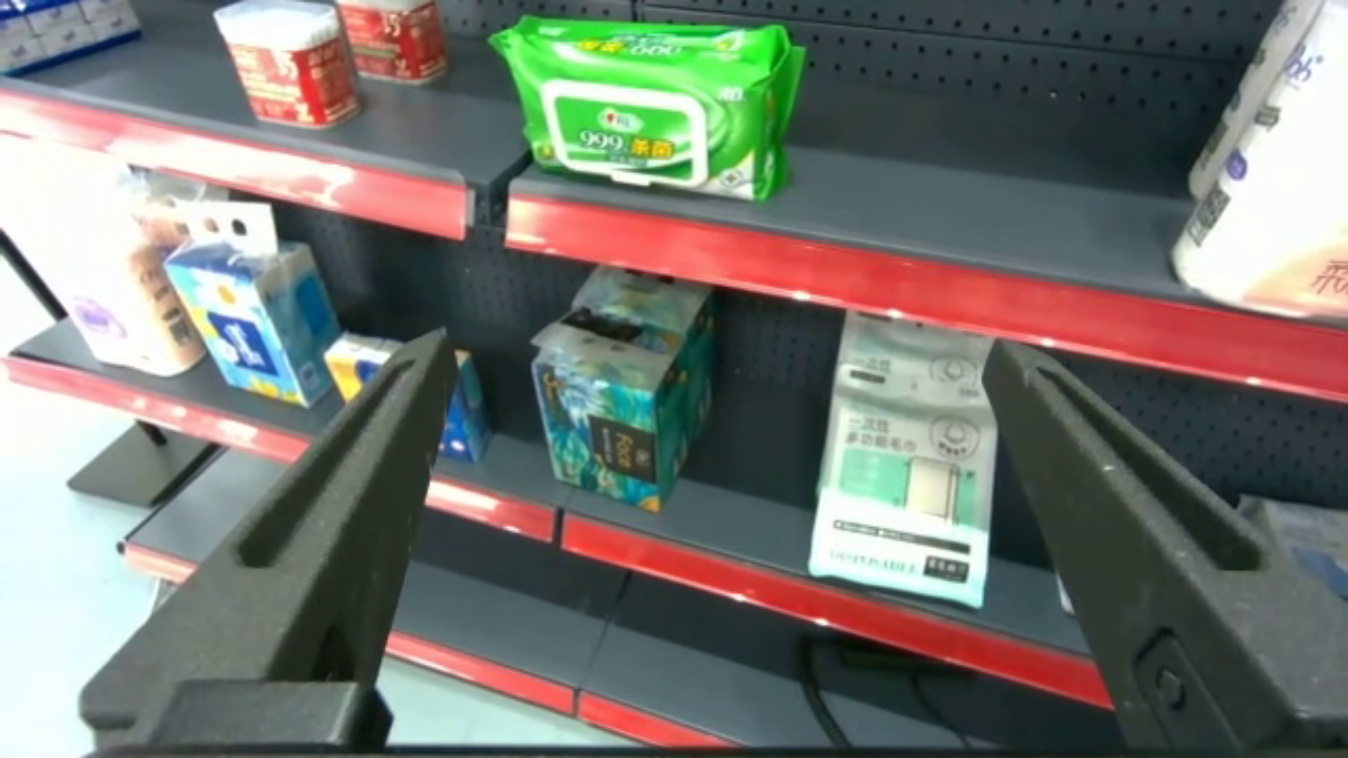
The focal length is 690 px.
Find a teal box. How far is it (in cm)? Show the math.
Position in the image: (255, 295)
Edges: (228, 243), (315, 401)
Apparent size = sqrt((315 - 228)**2 + (401 - 243)**2) = 180 px
Actual size ~ 20.6 cm
Distance from the camera = focal length * actual size / apparent size = 690 * 20.6 / 180 = 79.0 cm
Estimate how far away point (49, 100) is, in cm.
59.0
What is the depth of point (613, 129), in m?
0.462
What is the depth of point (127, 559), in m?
1.143
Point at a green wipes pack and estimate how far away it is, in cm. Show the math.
Position in the image: (658, 102)
Edges: (523, 104), (790, 113)
Apparent size = sqrt((790 - 523)**2 + (113 - 104)**2) = 267 px
Actual size ~ 18.4 cm
Distance from the camera = focal length * actual size / apparent size = 690 * 18.4 / 267 = 47.6 cm
